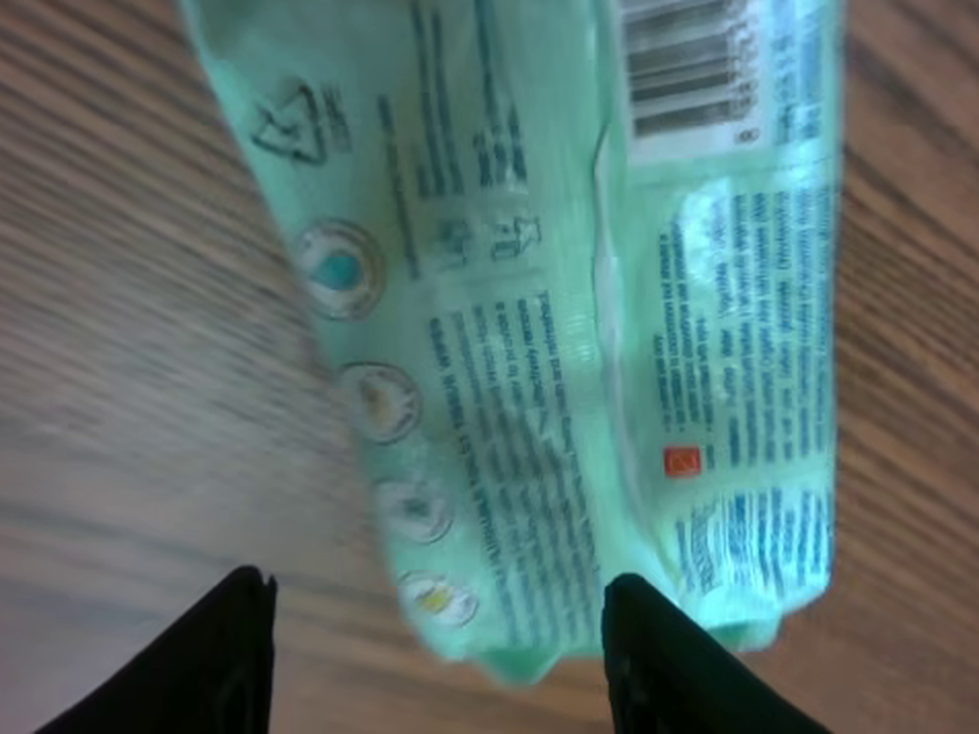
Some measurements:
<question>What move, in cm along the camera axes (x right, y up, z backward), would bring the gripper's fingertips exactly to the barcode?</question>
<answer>(2.6, 7.1, 2.2)</answer>
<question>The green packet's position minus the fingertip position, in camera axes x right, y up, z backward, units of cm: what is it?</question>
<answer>(1.1, 6.0, 1.3)</answer>
